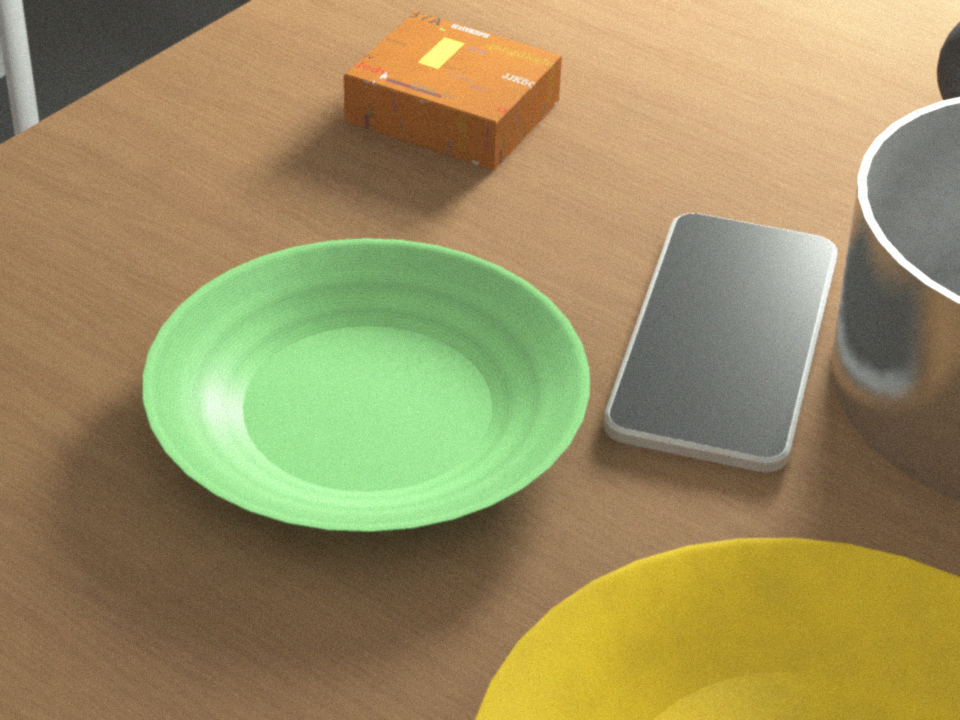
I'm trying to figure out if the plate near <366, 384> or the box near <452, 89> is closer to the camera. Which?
The plate
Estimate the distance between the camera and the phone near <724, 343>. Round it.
85 cm
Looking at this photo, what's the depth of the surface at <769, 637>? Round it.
72 cm
